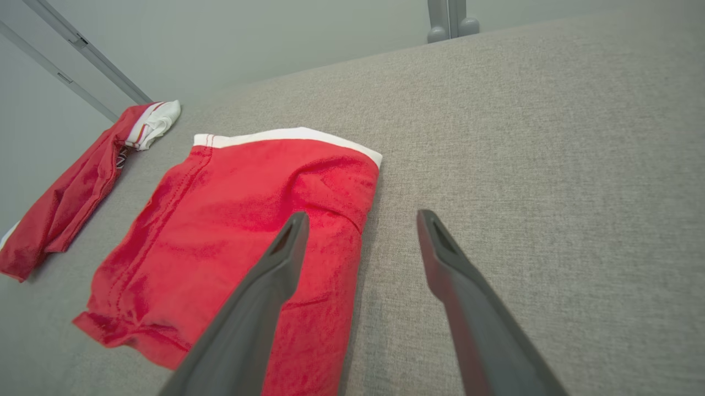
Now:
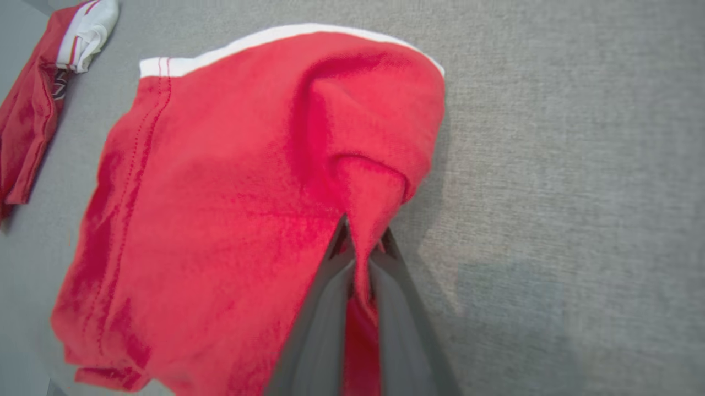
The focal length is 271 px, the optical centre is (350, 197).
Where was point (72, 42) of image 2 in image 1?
[141, 128]
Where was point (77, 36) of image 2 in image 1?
[145, 124]
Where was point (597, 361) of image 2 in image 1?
[562, 307]
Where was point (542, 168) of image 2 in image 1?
[499, 187]
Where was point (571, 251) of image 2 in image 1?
[527, 235]
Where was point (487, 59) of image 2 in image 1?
[456, 130]
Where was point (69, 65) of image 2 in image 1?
[135, 143]
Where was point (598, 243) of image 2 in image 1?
[543, 228]
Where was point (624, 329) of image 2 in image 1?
[575, 282]
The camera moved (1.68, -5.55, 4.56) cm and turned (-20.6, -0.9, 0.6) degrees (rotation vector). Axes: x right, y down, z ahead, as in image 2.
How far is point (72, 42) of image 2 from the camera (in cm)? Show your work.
In image 1: (141, 128)
Lens distortion: too large to triangulate
Depth ~ 30.9 cm
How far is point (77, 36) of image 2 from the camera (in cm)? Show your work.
In image 1: (145, 124)
Lens distortion: too large to triangulate
Depth ~ 31.3 cm
